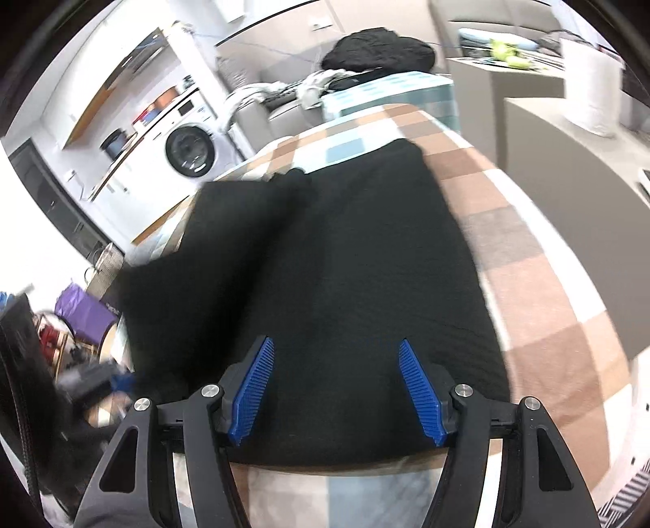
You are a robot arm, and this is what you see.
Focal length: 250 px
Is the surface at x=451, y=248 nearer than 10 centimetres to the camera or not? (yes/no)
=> No.
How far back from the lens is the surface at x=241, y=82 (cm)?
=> Close to 157.5 centimetres.
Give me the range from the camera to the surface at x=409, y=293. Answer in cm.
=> Roughly 17.8 centimetres from the viewpoint.
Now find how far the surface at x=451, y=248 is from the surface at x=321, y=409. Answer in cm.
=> Estimated: 15.5 centimetres.
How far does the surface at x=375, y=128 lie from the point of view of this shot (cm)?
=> Its depth is about 42.0 centimetres.
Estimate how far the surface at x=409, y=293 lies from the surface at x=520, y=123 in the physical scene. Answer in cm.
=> My estimate is 35.0 centimetres.
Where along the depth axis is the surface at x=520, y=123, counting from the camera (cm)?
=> 24.9 centimetres or so.
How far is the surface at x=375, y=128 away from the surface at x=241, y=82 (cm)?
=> Around 206.5 centimetres, point to point.
